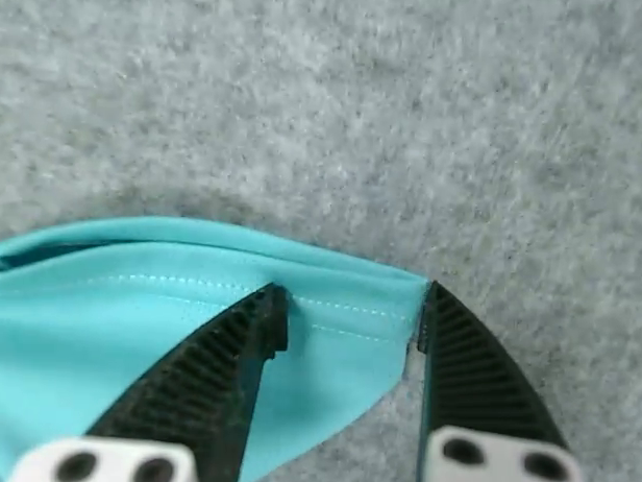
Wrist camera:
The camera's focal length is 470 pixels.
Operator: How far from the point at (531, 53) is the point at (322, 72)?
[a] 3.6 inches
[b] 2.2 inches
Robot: b
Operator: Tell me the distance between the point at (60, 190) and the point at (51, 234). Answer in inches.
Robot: 0.5 inches
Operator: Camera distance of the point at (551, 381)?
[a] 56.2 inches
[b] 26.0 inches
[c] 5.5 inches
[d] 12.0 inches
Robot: c
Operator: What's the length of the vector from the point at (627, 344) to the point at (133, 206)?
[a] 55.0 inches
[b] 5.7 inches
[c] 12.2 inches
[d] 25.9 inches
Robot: b
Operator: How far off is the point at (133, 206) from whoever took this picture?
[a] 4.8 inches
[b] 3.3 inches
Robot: a
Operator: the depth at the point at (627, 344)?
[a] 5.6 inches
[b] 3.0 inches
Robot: a
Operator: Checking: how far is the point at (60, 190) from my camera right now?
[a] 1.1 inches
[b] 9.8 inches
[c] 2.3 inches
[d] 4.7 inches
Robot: d
